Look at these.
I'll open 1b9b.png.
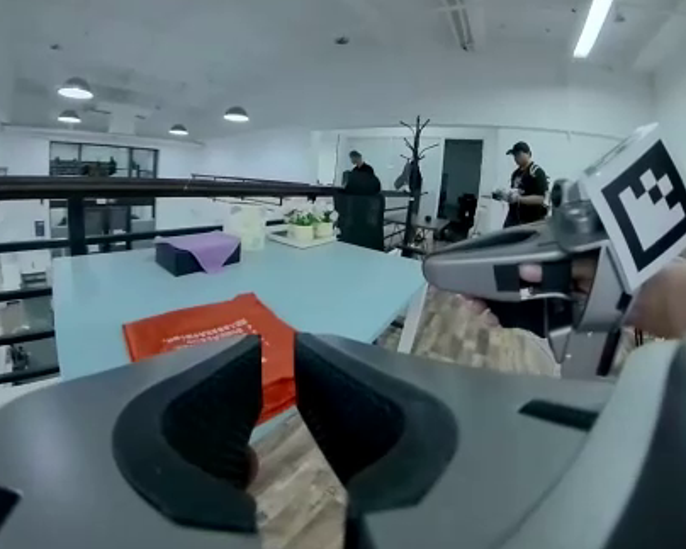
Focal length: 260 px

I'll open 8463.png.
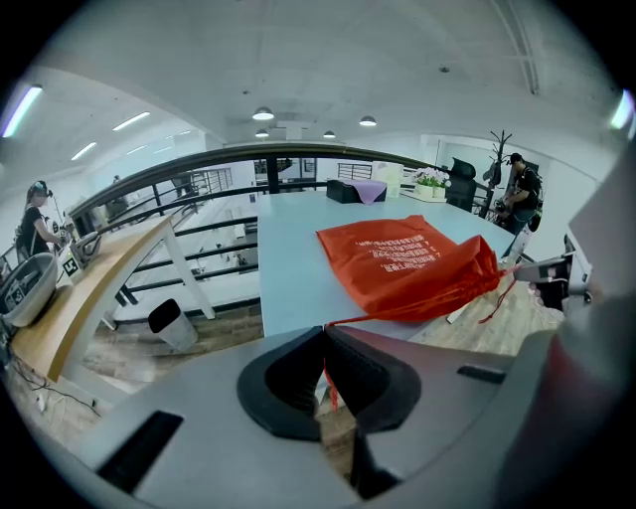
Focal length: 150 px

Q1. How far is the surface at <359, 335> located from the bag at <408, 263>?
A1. 0.16 m

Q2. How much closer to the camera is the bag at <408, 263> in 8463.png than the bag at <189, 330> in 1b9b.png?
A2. 0.19 m

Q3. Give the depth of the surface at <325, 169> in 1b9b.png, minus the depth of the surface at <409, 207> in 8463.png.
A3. 4.11 m

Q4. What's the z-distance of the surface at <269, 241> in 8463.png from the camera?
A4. 0.30 m

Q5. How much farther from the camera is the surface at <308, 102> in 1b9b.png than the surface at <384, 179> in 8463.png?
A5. 3.28 m

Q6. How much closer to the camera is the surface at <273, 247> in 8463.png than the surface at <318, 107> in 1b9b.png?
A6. 3.73 m

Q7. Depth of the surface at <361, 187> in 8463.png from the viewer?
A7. 0.56 m

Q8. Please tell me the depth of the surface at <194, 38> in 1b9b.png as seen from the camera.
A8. 2.39 m

